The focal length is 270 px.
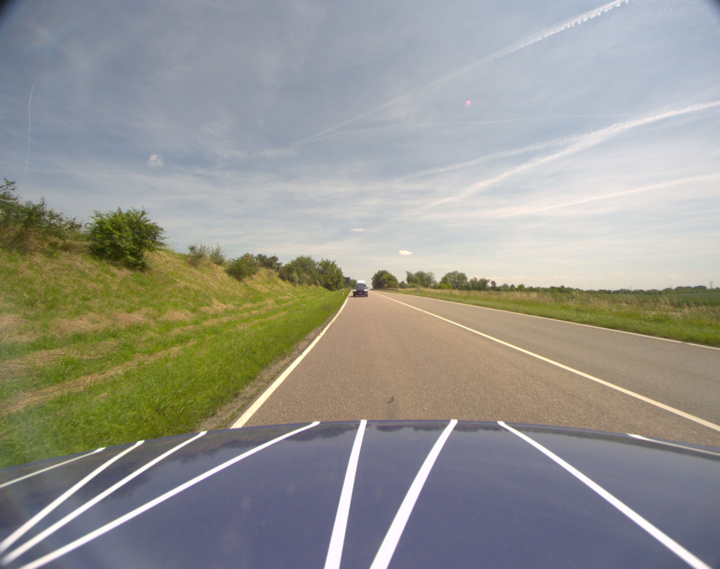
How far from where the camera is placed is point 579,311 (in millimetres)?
12035

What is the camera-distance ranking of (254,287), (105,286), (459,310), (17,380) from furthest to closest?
(254,287) → (459,310) → (105,286) → (17,380)

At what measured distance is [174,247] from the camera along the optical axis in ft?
55.8

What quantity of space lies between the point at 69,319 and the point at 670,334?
48.2ft

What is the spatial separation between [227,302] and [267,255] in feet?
228

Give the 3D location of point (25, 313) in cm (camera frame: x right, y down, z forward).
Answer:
(-703, 62, 573)

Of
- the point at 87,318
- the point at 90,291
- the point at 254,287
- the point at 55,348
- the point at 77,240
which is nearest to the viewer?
the point at 55,348

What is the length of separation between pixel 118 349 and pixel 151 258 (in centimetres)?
653

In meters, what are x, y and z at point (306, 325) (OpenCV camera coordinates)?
(-1.98, 1.56, 10.03)

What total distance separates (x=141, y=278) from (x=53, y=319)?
453 cm

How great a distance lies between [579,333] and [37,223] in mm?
15861

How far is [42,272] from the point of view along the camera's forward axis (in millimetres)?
7225

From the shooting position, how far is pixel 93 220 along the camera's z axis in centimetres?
998

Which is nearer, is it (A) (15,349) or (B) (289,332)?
(A) (15,349)

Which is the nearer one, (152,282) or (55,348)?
(55,348)

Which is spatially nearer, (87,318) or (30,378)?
(30,378)

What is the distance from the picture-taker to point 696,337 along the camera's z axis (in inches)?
252

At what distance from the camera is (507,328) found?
9223mm

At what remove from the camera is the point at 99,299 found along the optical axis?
7543 millimetres

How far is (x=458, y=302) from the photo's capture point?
20.4 metres

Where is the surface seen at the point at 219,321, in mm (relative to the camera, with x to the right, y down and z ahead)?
(-5351, 1424, 10260)

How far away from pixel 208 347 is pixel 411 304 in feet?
49.0

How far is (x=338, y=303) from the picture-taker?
19734 mm
